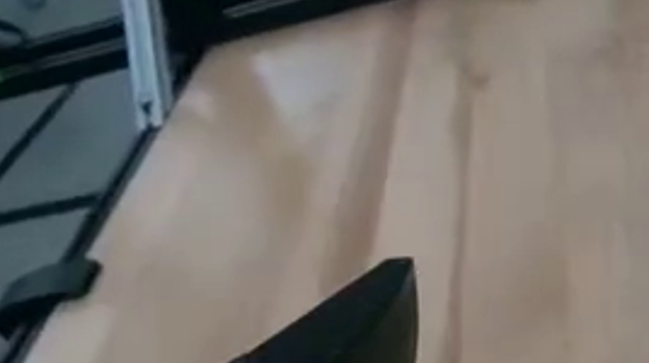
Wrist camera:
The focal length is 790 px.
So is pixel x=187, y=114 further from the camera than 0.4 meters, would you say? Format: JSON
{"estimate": true}

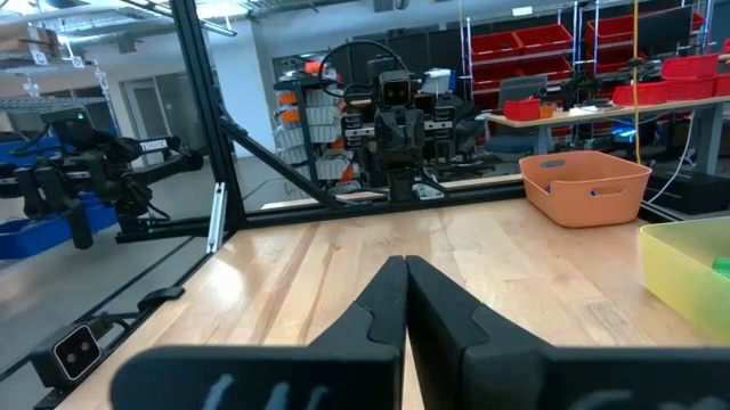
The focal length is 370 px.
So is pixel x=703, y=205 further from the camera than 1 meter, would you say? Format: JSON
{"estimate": true}

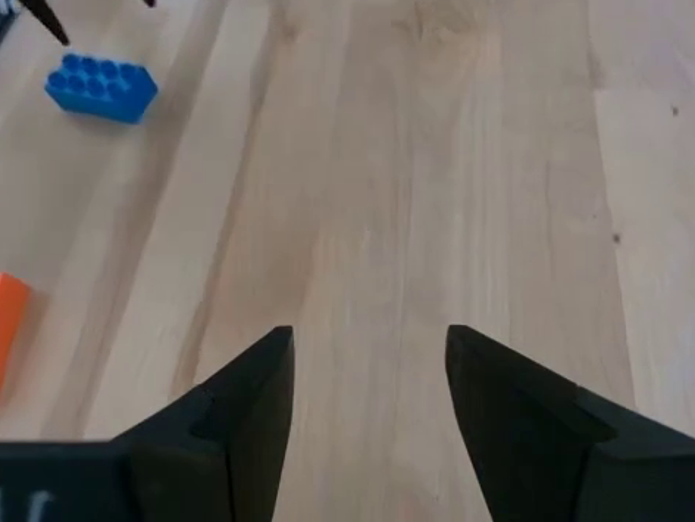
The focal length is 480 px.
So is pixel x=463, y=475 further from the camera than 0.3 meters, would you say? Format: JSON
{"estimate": false}

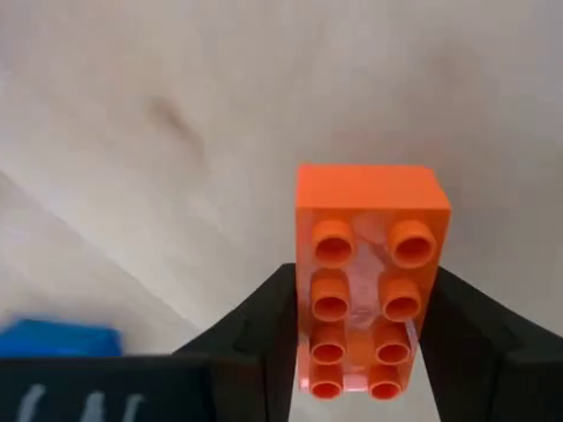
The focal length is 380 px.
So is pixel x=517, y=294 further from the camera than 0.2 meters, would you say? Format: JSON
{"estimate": false}

